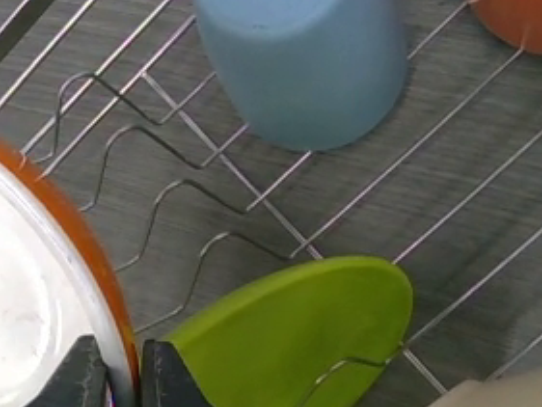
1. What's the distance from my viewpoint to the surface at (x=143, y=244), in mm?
About 379 millimetres from the camera.
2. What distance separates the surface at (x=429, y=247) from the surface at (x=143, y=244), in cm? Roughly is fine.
It's about 14 centimetres.
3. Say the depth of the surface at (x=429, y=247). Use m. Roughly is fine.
0.35 metres, roughly.
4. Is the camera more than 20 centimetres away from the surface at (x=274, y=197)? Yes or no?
yes
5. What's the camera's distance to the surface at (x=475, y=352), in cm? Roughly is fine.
34 centimetres from the camera.
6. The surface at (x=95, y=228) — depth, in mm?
It's about 387 millimetres away.
